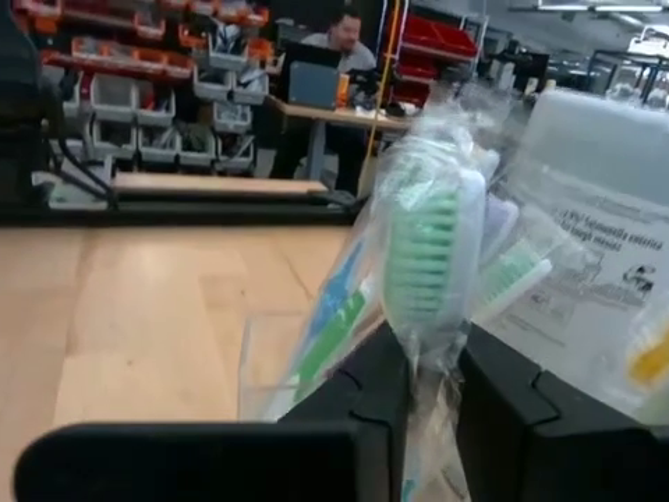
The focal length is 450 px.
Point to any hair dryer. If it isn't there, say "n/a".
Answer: n/a
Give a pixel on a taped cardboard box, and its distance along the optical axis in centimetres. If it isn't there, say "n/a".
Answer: n/a
